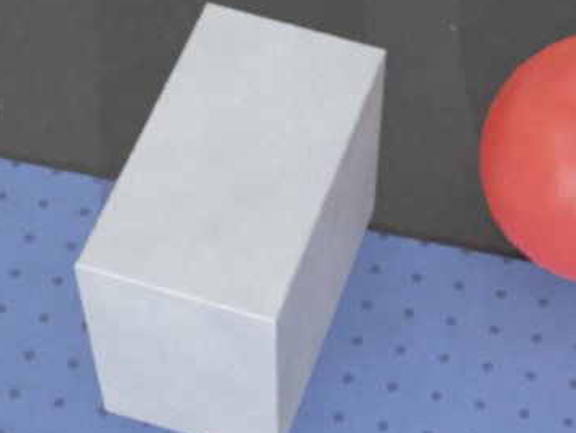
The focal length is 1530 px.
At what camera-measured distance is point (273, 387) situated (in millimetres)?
408

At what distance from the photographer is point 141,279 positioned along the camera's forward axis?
388mm

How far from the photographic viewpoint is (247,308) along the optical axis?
0.383 meters

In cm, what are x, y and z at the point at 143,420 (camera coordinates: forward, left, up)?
(45.1, 4.2, -6.0)

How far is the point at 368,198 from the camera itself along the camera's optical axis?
0.477 meters

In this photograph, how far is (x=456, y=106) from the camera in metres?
0.525

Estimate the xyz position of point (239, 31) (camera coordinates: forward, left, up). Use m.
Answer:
(0.436, 0.013, 0.052)

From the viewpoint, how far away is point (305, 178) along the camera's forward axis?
406 mm

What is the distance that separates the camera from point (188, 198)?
403mm

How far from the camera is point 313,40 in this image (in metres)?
0.434

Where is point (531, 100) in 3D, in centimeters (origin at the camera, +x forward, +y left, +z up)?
(44.2, -7.1, 3.4)

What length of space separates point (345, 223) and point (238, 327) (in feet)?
0.231

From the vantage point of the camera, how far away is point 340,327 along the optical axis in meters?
0.471
